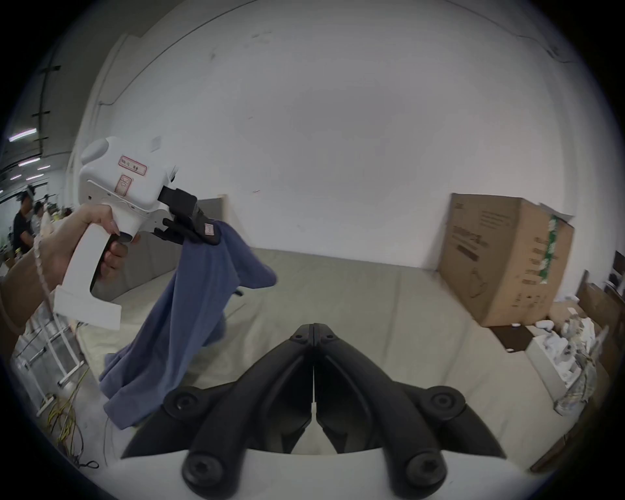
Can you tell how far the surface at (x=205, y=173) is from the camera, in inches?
48.4 inches
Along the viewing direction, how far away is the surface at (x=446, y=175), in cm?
86.0 centimetres
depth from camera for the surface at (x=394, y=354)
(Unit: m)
0.418 metres
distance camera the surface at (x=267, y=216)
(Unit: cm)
120.9 centimetres
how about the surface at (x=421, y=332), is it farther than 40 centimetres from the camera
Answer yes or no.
yes
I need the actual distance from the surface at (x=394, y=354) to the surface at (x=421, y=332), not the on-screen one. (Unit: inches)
5.9 inches
